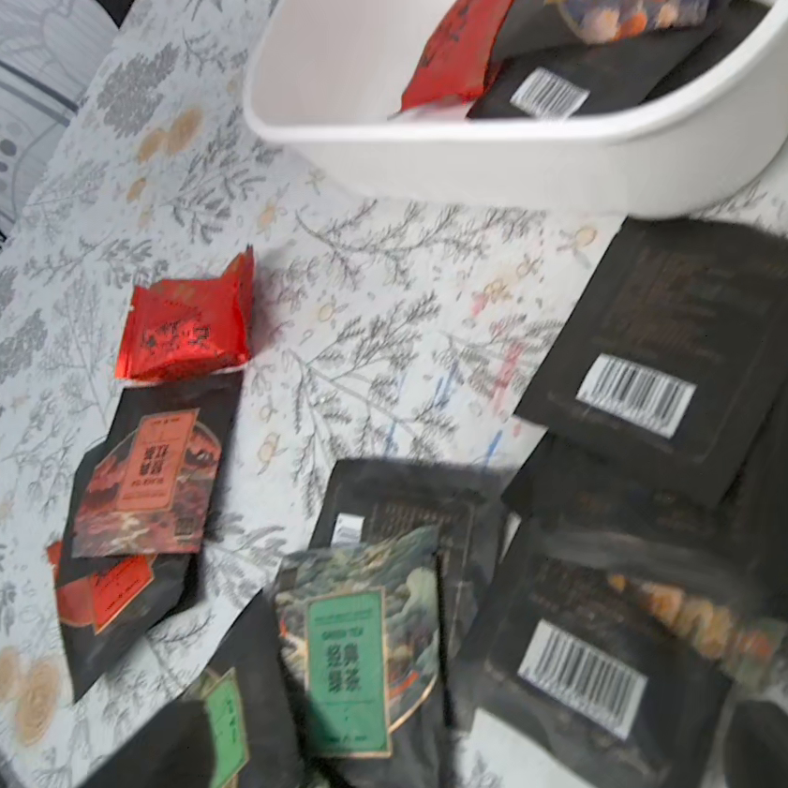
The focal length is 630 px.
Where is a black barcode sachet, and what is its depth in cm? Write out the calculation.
Location: (591, 669)
Edge pixels: (528, 645), (637, 710)
Size in pixels = √((637 − 528)² + (710 − 645)²) = 127 px
Real size ≈ 3.5 cm
Depth = focal length × real size / size in pixels = 630 × 3.5 / 127 = 17.4 cm
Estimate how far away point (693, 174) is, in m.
0.198
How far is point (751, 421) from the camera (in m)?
0.179
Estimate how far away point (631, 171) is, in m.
0.198
